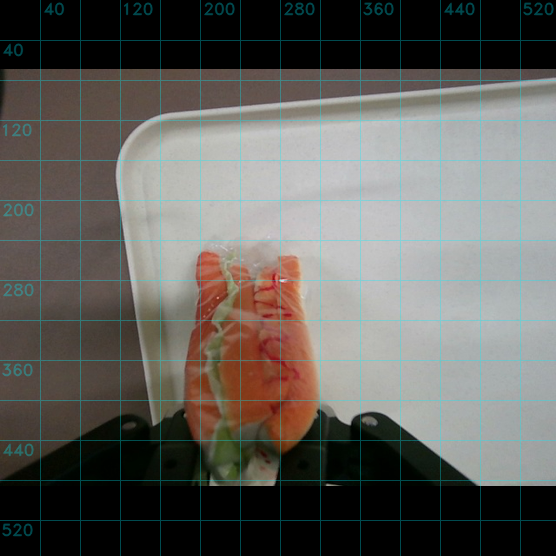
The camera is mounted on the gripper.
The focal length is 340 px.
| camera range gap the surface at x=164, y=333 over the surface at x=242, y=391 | 10 cm |
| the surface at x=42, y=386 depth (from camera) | 20 cm |
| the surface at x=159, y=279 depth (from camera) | 20 cm |
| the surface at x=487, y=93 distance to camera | 20 cm |
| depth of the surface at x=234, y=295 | 13 cm |
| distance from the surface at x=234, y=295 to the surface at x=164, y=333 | 9 cm |
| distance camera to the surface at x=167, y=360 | 20 cm |
